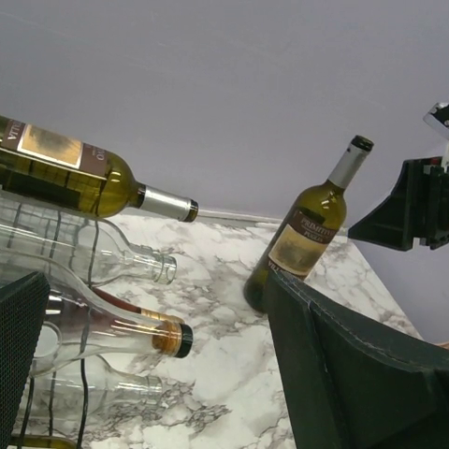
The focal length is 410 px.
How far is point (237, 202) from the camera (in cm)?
79.4
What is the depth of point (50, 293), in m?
0.291
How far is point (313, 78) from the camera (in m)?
0.609
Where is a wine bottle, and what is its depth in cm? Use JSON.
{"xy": [48, 167], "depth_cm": 39.6}
